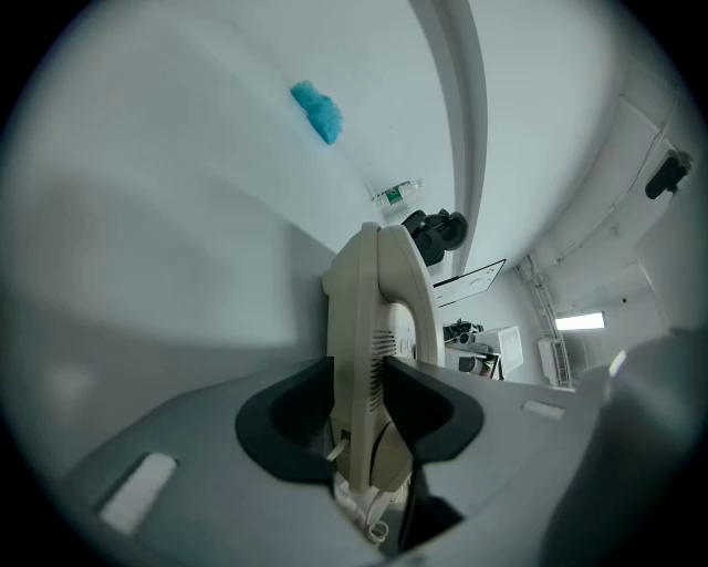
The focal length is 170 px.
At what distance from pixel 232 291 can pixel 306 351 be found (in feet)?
0.24

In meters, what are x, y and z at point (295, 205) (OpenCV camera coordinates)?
(-0.070, -0.087, 0.177)

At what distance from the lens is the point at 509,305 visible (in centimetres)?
336.2

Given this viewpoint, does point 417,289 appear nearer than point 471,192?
Yes

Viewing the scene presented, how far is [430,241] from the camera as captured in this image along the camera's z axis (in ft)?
2.13

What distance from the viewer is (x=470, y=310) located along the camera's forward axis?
12.065 feet

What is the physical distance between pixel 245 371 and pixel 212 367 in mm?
19

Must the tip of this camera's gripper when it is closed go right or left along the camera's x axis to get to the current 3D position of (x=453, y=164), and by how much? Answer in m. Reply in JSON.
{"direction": "right", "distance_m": 0.672}

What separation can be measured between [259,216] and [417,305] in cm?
13.9

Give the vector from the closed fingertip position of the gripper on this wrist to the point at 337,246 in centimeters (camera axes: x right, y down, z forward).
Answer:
(-3.6, -10.5, 13.7)

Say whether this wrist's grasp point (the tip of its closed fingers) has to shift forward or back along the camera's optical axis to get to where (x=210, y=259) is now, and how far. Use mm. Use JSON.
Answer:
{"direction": "back", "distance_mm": 31}

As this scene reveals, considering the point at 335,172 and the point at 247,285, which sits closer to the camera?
the point at 247,285

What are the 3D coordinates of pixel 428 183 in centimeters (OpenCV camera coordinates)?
(54.0, -73.1, 108.8)

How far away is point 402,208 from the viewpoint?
4.292ft

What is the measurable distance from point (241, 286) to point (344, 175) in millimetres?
451

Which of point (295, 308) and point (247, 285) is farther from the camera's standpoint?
point (295, 308)

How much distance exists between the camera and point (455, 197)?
4.050ft

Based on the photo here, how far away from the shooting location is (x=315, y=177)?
9.88 inches

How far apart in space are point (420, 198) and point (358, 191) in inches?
36.90

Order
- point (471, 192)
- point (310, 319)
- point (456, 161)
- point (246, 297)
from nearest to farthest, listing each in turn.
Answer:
point (246, 297)
point (310, 319)
point (456, 161)
point (471, 192)

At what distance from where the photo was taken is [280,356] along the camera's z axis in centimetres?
10.3

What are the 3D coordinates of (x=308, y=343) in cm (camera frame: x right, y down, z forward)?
(-4.0, 5.2, 13.1)

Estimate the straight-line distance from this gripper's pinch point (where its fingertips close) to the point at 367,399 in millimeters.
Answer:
28

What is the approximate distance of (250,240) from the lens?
0.11 meters

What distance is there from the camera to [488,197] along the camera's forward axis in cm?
107.8

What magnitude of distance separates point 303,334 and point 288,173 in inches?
7.53

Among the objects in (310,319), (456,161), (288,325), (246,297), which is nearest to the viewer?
(246,297)
